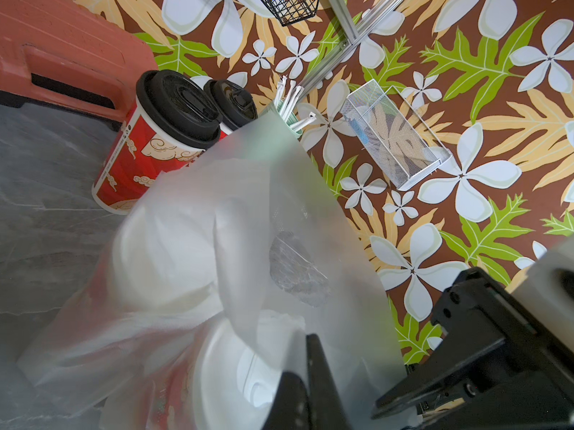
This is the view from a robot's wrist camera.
Tell me which of point (514, 220) and point (118, 55) is more distant from the lens.
point (514, 220)
Tell me which of point (234, 40) and point (347, 87) is more distant from the lens.
point (347, 87)
Tell me which of point (331, 374) and point (103, 53) is more distant from the lens.
point (103, 53)
